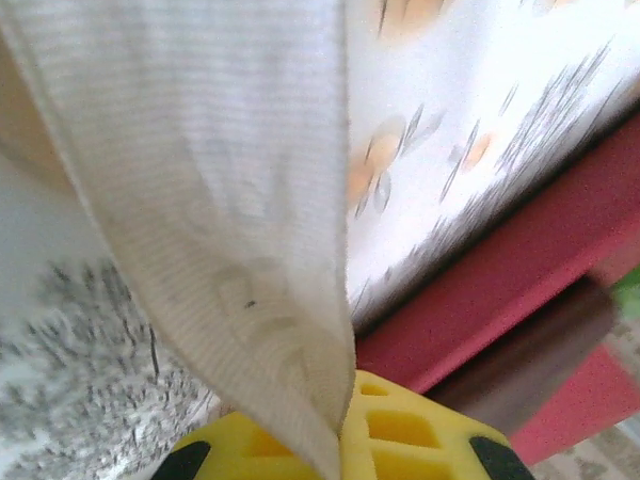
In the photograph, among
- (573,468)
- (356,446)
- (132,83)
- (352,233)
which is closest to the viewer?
(132,83)

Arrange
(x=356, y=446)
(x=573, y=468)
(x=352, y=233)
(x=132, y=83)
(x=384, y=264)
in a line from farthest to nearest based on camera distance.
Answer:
(x=573, y=468) → (x=384, y=264) → (x=352, y=233) → (x=356, y=446) → (x=132, y=83)

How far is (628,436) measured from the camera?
0.667 m

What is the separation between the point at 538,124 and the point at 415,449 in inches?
3.69

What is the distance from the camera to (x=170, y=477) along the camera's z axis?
0.057 m

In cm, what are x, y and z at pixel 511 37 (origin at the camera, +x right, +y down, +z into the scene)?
(3.6, -3.8, 7.6)

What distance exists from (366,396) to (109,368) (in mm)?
46

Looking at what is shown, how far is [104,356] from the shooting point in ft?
0.229

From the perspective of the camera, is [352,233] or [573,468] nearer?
[352,233]

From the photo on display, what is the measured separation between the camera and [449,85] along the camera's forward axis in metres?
0.074

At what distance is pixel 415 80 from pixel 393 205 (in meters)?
0.032

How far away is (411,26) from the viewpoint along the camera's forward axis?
0.059 m

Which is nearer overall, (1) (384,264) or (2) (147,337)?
(2) (147,337)

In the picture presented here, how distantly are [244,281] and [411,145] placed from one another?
0.043m

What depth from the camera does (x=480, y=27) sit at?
2.68 inches

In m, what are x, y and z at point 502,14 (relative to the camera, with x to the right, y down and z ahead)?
(0.031, -0.038, 0.069)

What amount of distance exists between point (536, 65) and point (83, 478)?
0.138 metres

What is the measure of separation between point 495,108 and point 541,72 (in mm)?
14

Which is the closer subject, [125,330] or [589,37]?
[125,330]

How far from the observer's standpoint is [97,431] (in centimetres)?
8.5

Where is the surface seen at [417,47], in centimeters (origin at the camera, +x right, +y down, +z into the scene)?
(1.5, -2.9, 6.2)

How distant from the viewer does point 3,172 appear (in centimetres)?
4.0

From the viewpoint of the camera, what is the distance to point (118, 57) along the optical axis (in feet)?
0.131
